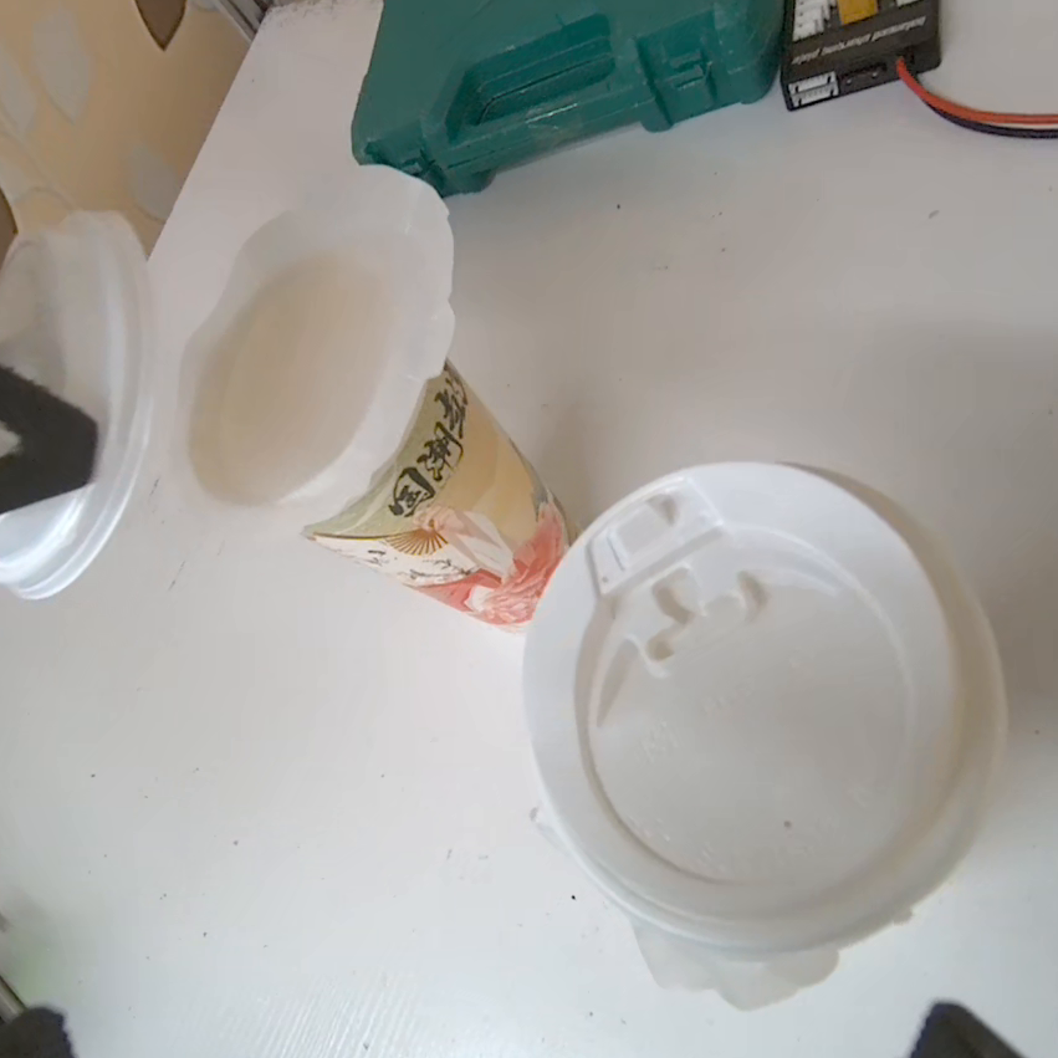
In normalised coordinates running from -1 at the left edge to +1 at the right edge, is the lid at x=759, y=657's horizontal coordinate positive or negative?
(A) positive
(B) negative
A

Sorting the image centre and the lid by x ascending, which comes first, the object or the centre?
(A) the object
(B) the centre
B

